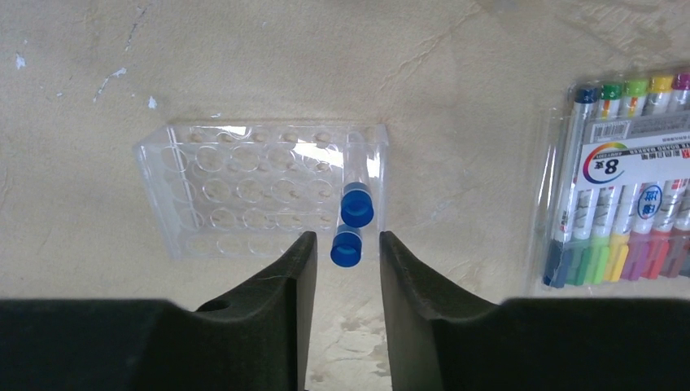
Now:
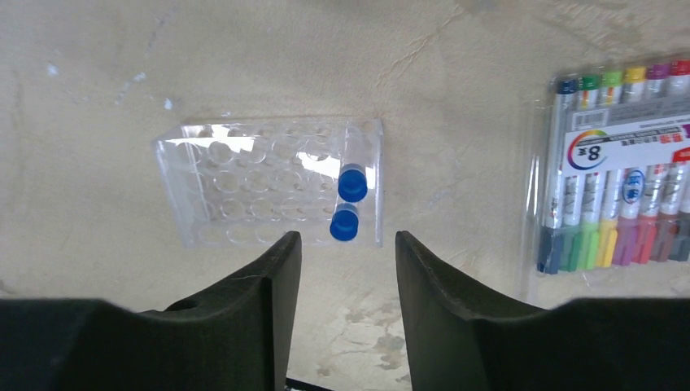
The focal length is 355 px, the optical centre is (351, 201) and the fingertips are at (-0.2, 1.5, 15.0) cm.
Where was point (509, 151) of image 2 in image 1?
[521, 161]
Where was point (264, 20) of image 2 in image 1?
[259, 13]
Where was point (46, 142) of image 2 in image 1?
[17, 141]
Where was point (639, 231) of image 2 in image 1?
[652, 247]
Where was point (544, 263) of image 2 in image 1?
[551, 277]
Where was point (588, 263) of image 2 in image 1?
[596, 277]
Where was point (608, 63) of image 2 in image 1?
[632, 71]
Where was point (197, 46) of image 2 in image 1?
[184, 40]
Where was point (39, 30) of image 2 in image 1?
[3, 16]
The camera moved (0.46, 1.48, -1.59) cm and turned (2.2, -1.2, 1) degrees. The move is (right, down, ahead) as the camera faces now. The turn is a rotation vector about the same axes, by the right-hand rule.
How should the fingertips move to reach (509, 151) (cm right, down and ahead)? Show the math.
Same point in image 1: (521, 161)
Lens distortion: small
With the camera's turn undone = (521, 161) rotated by (-2.2, 1.2, -1) degrees = (529, 171)
Disparity in x = 529 - 509 = 20 px
Pixels from centre = 529 - 351 = 178 px
Depth = (focal length * move right - pixels from centre * move ahead) / disparity = (355 * 0.46 - 178 * (-1.59)) / 20 = (163.3 - (-283.02)) / 20 = 446.32 / 20 = 22.3 cm
Right of the camera = (x - centre x) * depth / focal length = (509 - 351) * 22.3 / 355 = 9.9 cm
Down from the camera = (y - centre y) * depth / focal length = (151 - 201) * 22.3 / 355 = -3.1 cm
From the fingertips = (right, down, depth) - fingertips = (9.9, -3.1, 22.3) - (-0.2, 1.5, 15.0) = (10.1, -4.6, 7.3) cm
Between the fingers? no
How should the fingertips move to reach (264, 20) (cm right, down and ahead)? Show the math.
Same point in image 1: (259, 13)
Lens distortion: small
With the camera's turn undone = (259, 13) rotated by (-2.2, 1.2, -1) degrees = (266, 33)
Disparity in y = 33 - 20 = 13 px
Pixels from centre = 33 - 201 = -168 px
Depth = (focal length * move down - pixels from centre * move ahead) / disparity = (355 * 1.48 - (-168) * (-1.59)) / 13 = (525.4 - 267.12) / 13 = 258.28 / 13 = 19.9 cm
Right of the camera = (x - centre x) * depth / focal length = (264 - 351) * 19.9 / 355 = -4.9 cm
Down from the camera = (y - centre y) * depth / focal length = (20 - 201) * 19.9 / 355 = -10.1 cm
From the fingertips = (right, down, depth) - fingertips = (-4.9, -10.1, 19.9) - (-0.2, 1.5, 15.0) = (-4.7, -11.6, 4.9) cm
Between the fingers? no
